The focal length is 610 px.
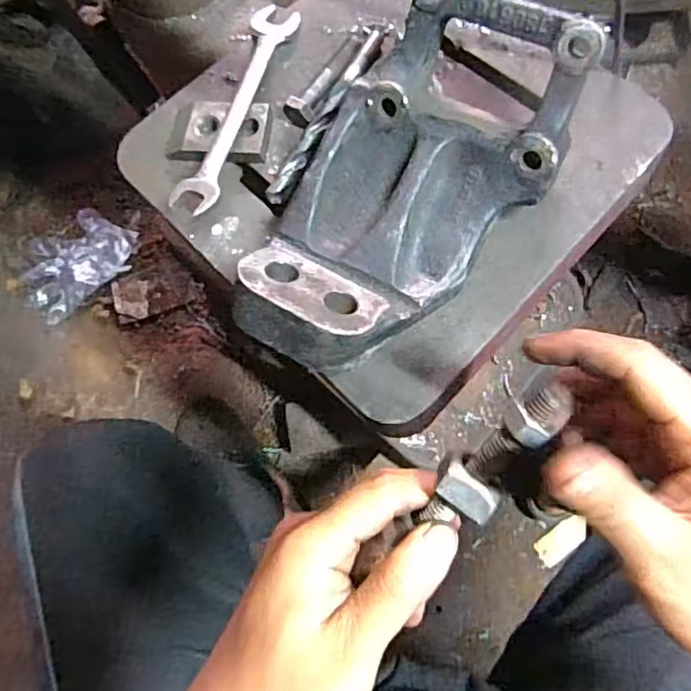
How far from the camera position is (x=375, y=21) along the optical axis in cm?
44.8

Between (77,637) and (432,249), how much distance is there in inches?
15.12

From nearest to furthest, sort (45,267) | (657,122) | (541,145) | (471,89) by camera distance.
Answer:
(541,145) < (657,122) < (471,89) < (45,267)

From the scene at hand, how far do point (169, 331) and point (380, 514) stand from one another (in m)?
0.946

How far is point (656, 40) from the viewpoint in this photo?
3.525 ft

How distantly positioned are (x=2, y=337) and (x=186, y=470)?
79.8 cm

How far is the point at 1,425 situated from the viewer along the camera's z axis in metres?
1.144

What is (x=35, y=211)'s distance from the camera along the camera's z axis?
1.264 m

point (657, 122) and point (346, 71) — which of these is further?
point (346, 71)

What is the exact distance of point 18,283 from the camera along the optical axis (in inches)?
48.29

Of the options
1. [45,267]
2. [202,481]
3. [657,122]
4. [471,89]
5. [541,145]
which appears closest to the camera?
[541,145]

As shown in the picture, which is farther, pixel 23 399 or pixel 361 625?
pixel 23 399

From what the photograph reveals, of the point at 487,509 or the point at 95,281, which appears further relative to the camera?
the point at 95,281

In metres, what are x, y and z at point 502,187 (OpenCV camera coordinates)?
(0.097, -0.099, 0.354)

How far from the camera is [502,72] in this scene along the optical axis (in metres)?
0.423

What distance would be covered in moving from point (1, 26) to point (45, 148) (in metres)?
0.279

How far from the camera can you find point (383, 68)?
37.6cm

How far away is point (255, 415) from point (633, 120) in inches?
32.10

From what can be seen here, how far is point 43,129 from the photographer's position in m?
1.301

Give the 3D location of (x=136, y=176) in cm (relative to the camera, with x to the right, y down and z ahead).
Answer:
(-14.8, -12.5, 43.8)

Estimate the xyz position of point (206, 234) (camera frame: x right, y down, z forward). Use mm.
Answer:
(-94, -80, 422)

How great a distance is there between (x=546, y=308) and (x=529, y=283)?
421 millimetres

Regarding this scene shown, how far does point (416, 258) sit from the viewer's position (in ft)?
1.189
